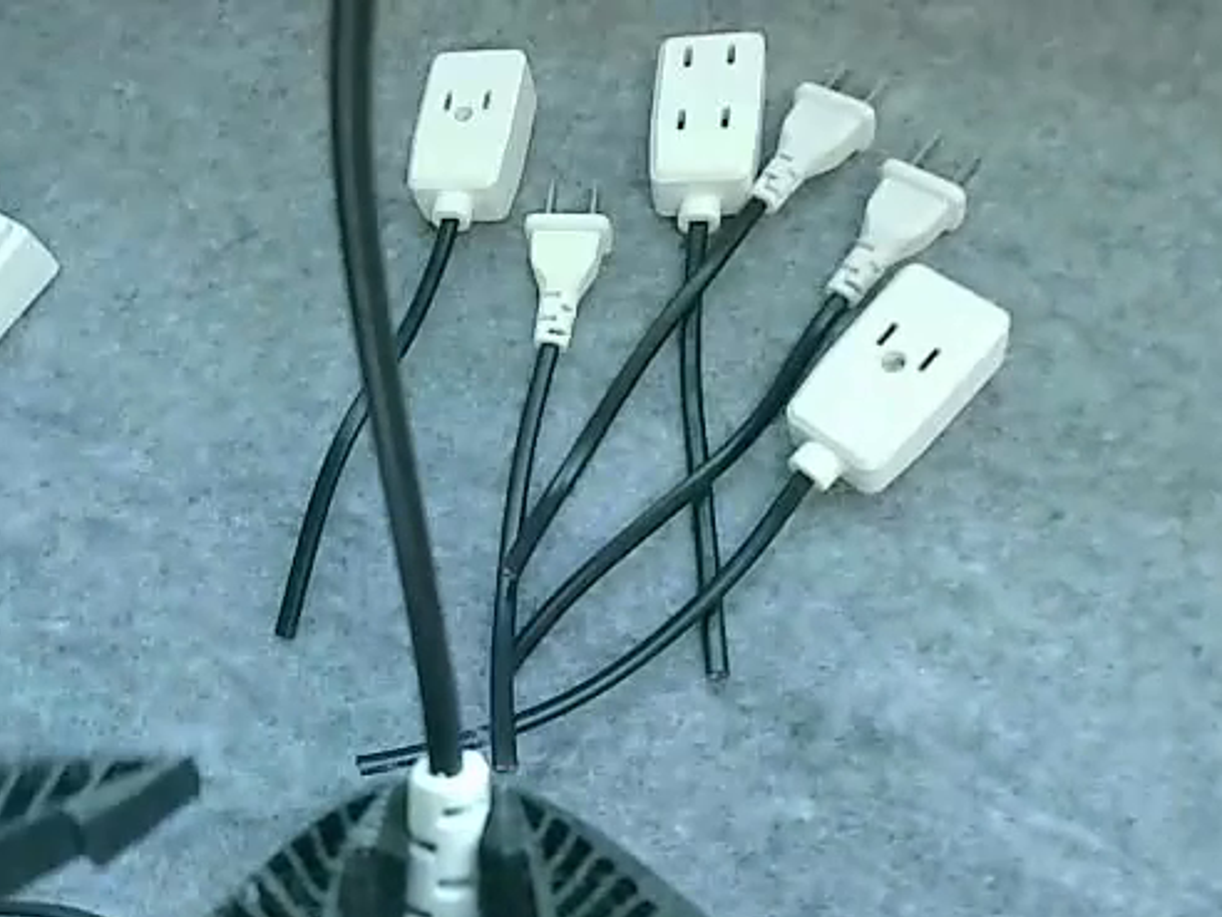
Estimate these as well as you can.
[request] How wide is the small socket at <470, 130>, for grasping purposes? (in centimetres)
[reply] Just about 3.3 centimetres.
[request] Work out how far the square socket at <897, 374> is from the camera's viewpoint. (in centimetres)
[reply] Depth: 25.9 centimetres.
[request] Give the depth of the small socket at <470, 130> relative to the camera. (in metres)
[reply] The small socket at <470, 130> sits about 0.319 metres away.
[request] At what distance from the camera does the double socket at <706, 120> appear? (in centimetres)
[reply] Estimated at 29.9 centimetres.
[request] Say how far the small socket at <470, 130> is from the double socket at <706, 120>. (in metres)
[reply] roughly 0.067 metres
